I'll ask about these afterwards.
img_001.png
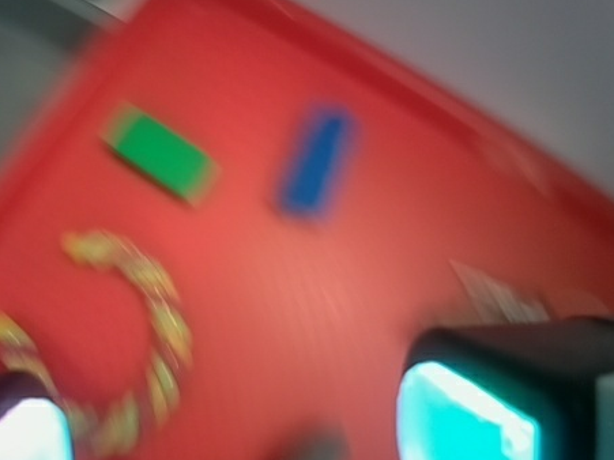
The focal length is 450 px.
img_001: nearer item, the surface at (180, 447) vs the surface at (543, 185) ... The surface at (180, 447)
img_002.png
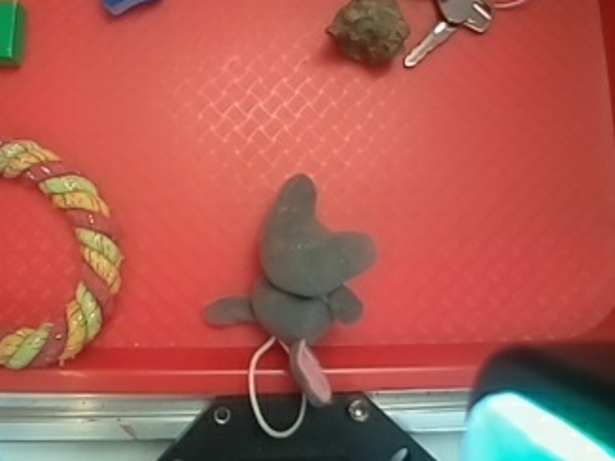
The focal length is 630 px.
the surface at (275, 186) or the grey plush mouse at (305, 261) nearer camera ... The grey plush mouse at (305, 261)
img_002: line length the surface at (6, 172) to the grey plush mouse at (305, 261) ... 14.2 cm
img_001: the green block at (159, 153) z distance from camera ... 25.3 cm
